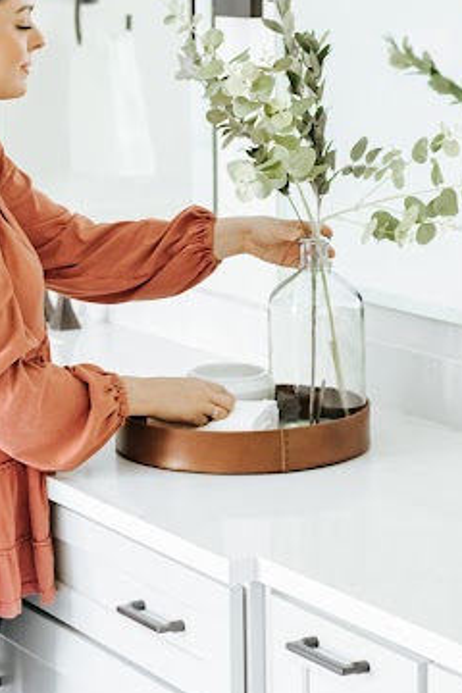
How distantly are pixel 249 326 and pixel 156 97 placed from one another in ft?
1.41

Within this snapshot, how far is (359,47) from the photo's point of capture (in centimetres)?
269

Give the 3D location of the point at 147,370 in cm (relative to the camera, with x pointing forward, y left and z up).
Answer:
(294, 13, -4)

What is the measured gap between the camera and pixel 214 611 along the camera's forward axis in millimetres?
2120

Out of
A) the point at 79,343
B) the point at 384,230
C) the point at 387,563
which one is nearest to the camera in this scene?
the point at 387,563

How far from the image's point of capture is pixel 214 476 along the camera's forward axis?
7.83ft

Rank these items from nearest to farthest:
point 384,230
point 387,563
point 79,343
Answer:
point 387,563 < point 384,230 < point 79,343

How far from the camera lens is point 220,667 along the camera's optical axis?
212cm

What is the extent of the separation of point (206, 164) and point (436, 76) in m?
0.59

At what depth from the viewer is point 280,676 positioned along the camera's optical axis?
2.07 m

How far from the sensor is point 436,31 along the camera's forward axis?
254 cm

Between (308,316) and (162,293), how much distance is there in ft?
0.99

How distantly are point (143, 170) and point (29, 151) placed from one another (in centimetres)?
40

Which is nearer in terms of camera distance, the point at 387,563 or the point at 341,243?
the point at 387,563

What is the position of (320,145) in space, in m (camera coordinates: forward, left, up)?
(2.42, -0.11, 0.25)

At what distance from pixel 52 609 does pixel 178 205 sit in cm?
88

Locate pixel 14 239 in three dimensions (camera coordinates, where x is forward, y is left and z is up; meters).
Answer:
(2.37, 0.27, 0.13)

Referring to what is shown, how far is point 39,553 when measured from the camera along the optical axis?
2388mm

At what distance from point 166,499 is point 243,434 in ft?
0.48

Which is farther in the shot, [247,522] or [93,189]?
[93,189]

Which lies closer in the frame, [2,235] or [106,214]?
[2,235]

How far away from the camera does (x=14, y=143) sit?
3.59 metres

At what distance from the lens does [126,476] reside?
2402 millimetres
